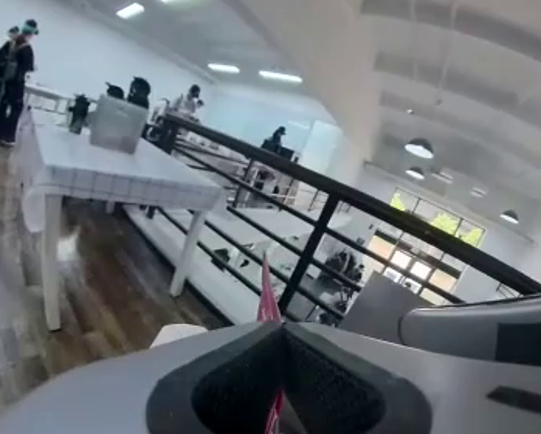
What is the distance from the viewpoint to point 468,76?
2.909m

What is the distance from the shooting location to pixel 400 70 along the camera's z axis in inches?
145.10

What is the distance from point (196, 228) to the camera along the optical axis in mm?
1255

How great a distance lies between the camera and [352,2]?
254.9cm

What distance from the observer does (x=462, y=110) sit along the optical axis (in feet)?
12.102

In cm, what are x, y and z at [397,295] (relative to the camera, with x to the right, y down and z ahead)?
(43.9, 27.7, 73.7)

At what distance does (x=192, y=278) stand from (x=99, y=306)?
23.22 inches

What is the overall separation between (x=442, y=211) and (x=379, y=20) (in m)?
5.084

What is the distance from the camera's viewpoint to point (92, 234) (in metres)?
1.514

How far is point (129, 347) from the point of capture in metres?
0.917

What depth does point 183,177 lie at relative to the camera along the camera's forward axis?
1.088m

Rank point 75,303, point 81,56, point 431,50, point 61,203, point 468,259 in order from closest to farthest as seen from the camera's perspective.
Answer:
point 468,259 → point 75,303 → point 61,203 → point 431,50 → point 81,56

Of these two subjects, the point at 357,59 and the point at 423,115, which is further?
the point at 423,115

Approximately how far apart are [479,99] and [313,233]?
175.98 inches

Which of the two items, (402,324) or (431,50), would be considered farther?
(431,50)

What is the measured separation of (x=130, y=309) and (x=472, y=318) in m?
1.414

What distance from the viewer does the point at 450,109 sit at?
154.60 inches

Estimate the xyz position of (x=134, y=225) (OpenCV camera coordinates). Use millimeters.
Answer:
(-1187, 81, 1899)

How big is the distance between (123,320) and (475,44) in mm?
4829

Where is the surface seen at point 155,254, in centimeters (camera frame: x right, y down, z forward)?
(-86.2, 28.9, 167.3)

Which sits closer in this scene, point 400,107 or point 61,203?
point 61,203

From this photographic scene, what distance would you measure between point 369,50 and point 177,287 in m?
4.845

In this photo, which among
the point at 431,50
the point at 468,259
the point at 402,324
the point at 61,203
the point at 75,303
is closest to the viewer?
the point at 402,324
